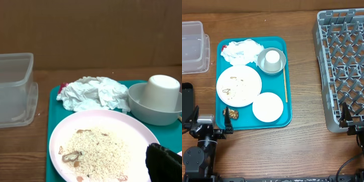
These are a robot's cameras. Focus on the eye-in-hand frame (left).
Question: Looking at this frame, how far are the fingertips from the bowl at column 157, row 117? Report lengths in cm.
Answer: 27.9 cm.

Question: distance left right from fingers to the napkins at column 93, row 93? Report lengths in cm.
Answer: 6.0 cm to the right.

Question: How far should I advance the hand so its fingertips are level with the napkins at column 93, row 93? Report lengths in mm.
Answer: 280 mm.

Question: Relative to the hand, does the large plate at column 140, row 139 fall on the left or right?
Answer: Right.

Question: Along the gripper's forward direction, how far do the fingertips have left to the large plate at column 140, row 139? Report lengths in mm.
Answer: 155 mm.

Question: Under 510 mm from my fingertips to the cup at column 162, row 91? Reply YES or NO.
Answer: YES.

